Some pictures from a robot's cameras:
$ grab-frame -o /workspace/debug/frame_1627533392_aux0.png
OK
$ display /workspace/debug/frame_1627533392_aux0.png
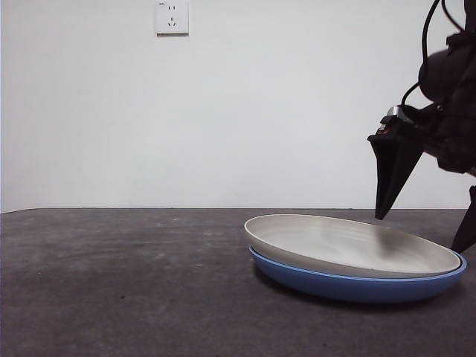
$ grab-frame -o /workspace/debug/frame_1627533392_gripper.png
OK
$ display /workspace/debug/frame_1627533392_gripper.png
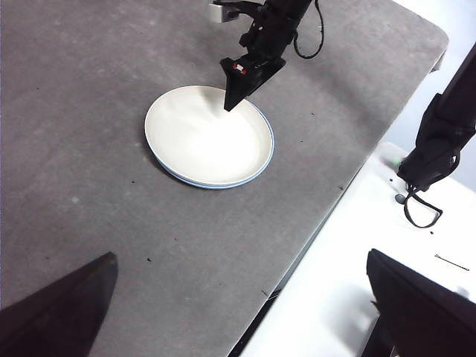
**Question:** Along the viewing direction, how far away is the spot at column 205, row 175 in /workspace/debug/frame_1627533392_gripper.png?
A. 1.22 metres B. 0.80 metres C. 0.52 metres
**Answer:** C

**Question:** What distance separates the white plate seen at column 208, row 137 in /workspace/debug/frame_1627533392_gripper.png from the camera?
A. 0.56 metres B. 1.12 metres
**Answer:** A

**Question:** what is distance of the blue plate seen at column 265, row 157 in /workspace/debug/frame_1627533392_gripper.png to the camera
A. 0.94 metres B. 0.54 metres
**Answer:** B

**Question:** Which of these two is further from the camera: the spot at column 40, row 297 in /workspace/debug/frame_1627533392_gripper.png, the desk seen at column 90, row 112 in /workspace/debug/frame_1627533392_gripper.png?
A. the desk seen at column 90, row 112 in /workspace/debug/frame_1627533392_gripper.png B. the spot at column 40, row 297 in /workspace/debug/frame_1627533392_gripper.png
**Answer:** A

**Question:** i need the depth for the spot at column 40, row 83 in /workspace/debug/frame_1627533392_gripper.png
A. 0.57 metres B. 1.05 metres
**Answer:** A

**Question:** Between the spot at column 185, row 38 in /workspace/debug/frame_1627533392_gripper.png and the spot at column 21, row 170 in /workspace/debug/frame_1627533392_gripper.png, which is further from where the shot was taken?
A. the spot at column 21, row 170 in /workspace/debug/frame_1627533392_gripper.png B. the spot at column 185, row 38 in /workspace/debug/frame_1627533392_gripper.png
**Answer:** B

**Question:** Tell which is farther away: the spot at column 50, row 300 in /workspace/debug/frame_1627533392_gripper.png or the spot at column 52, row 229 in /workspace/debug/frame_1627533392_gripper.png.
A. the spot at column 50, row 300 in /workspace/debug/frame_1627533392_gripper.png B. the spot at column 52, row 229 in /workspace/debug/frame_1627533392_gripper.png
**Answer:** B

